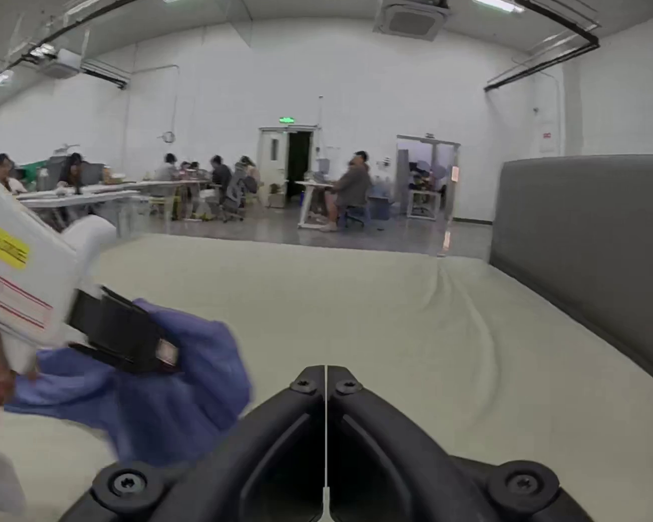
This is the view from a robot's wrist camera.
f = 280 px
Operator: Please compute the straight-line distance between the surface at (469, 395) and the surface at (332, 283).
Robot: 561 millimeters.
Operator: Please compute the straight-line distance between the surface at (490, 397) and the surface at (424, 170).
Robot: 7307 millimeters.
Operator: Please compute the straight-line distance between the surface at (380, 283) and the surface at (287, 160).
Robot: 6547 millimeters.
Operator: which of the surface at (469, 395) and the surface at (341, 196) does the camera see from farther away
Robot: The surface at (341, 196).
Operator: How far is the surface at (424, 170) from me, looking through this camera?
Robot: 6856 millimeters.
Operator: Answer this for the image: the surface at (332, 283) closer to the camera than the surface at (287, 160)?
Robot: Yes.
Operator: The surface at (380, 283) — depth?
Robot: 933 millimeters.
